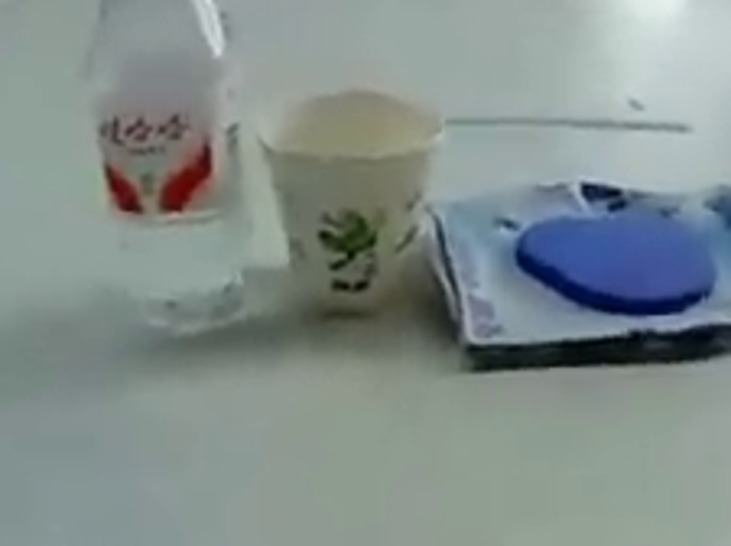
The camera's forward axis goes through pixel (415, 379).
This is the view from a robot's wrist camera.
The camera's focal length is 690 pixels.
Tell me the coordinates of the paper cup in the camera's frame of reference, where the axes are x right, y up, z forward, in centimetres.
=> (-2.4, 6.2, 25.4)
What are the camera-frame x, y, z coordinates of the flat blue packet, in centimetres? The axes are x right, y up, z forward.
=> (10.1, 4.7, 32.4)
